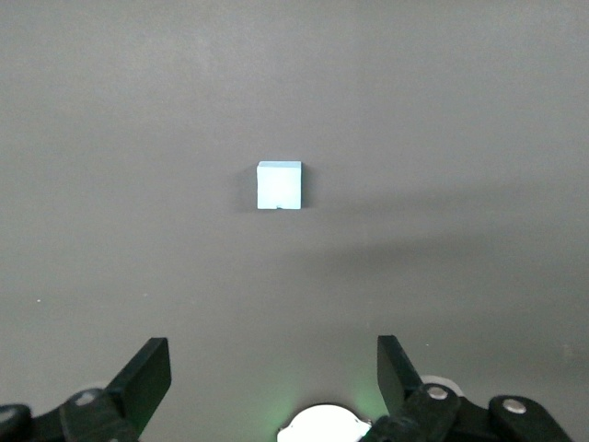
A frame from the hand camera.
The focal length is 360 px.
> Grasp planning: width of the light sky-blue block? Measure in cm. Roughly is fine.
6 cm
